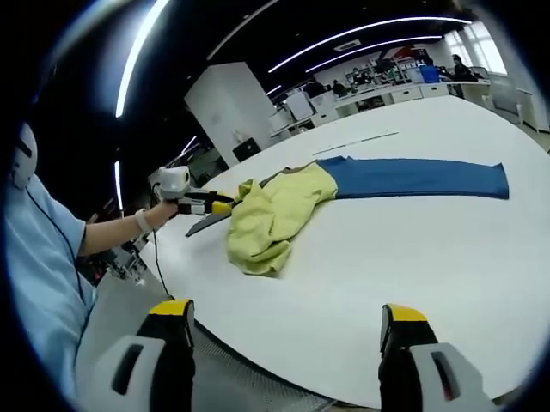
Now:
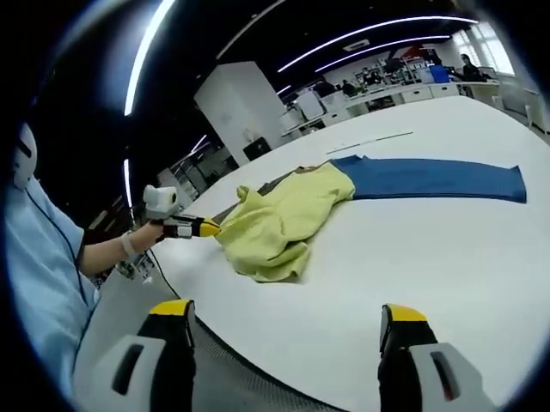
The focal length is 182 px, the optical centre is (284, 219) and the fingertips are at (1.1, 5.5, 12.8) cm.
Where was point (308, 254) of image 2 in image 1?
[289, 252]
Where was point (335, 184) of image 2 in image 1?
[318, 185]
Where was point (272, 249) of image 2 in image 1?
[257, 247]
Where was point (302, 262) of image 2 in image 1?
[283, 259]
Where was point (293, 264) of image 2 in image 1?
[273, 261]
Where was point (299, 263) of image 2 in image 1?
[279, 260]
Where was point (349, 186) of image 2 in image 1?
[331, 186]
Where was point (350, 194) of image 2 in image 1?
[332, 194]
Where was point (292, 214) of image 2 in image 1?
[277, 213]
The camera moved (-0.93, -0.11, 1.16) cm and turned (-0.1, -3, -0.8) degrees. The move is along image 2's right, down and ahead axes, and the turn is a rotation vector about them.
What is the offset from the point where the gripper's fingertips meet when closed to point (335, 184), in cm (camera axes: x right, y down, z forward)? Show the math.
Match in image 1: (318, 185)
Lens distortion: small
With the camera's turn undone = (318, 185) rotated by (0.1, 3, 0.8) degrees = (328, 185)
Shift in x = 328 − 335 = -7 px, too small to triangulate
Depth by eye ≈ 33.3 cm
Right of the camera ≈ 9.8 cm
Down from the camera ≈ -6.7 cm
From the fingertips = (right, down, depth) − fingertips = (9.8, -6.7, 33.3) − (1.1, 5.5, 12.8) = (8.7, -12.2, 20.5) cm
Between the fingers? no
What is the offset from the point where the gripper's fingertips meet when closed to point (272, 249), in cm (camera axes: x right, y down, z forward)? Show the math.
Match in image 1: (257, 247)
Lens distortion: small
With the camera's turn undone = (257, 247) rotated by (0.1, 3, 0.8) degrees = (266, 246)
Shift in x = 266 − 272 = -6 px, too small to triangulate
Depth by eye ≈ 24.1 cm
Right of the camera = (x − centre x) × depth / focal length = (272 − 284) × 24.1 / 182 = -1.6 cm
Down from the camera = (y − centre y) × depth / focal length = (249 − 219) × 24.1 / 182 = 4.0 cm
From the fingertips = (right, down, depth) − fingertips = (-1.6, 4.0, 24.1) − (1.1, 5.5, 12.8) = (-2.7, -1.5, 11.3) cm
Between the fingers? no
